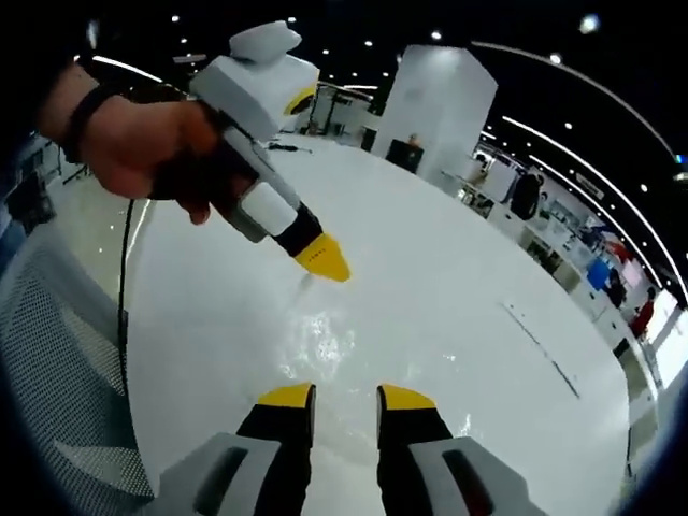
- Tell me the distance from the viewpoint to the point at (415, 88). Roughly is fine. Spell it out.
- Seventy-eight inches
- Depth check: which is nearer the camera, the point at (176, 402) or the point at (199, 129)?
- The point at (199, 129)
- The point at (313, 153) — depth? Roughly is fine. Spell it out.
- Thirty-six inches
- How far is the point at (274, 304) from where the picture was taken? Roughly is fine. Spell it out.
- Ten inches
- From where this photo was taken, how far away is the point at (187, 391)? Roughly is fine. Spell it out.
- Six inches
- How far into the scene is the point at (505, 276), counting from the camera? Roughly is fine. Spell it out.
- Nineteen inches
- How far is the point at (274, 304) to the point at (199, 129)? Roughly is fine. Spell it out.
- Eight inches
